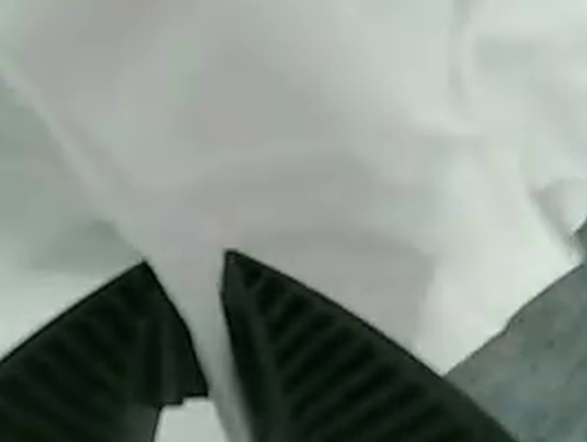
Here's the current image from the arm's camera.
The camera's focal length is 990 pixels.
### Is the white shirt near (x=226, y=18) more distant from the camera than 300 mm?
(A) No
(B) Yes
A

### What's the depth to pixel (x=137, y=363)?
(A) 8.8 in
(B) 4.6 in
B

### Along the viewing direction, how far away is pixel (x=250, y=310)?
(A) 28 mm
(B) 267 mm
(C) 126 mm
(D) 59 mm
C

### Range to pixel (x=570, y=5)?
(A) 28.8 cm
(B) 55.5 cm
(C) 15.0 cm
C

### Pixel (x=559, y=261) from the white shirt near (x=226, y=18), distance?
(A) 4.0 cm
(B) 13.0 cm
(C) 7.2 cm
C

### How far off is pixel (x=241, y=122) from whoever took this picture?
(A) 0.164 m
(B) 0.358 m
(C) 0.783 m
A

